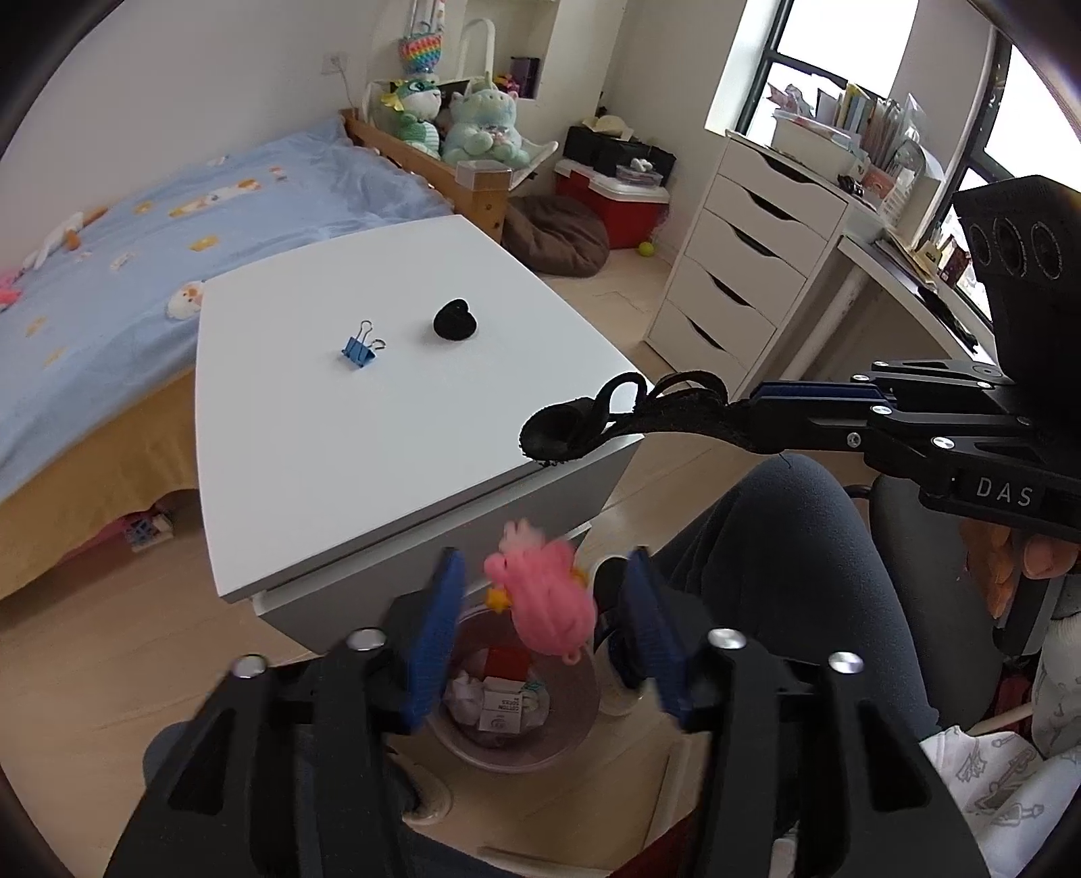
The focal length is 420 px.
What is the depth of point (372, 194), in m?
0.612
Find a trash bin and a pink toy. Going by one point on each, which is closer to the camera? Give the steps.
Trash bin: pixel (521, 703), depth ≈ 54.1 cm
Pink toy: pixel (544, 595), depth ≈ 11.6 cm
Comparison: 11.6 < 54.1
Closer to the camera: pink toy
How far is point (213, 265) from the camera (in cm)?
42.9
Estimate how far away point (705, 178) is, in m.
1.295
